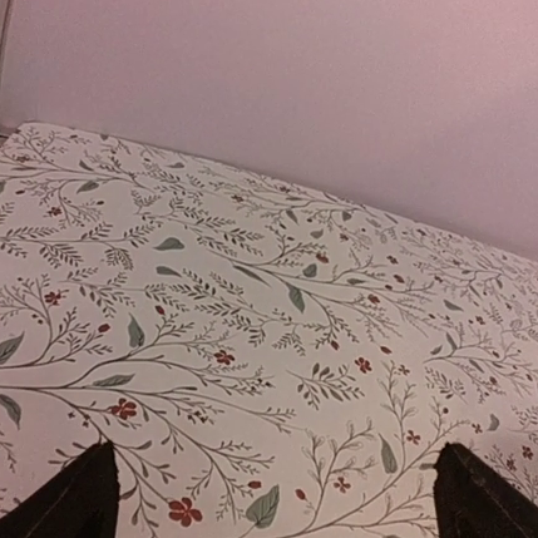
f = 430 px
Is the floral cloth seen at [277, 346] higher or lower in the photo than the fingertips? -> Higher.
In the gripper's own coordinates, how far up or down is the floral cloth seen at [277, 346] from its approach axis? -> Down: 5.1 in.
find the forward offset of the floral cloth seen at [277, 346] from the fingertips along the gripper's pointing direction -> Approximately 8.6 in.
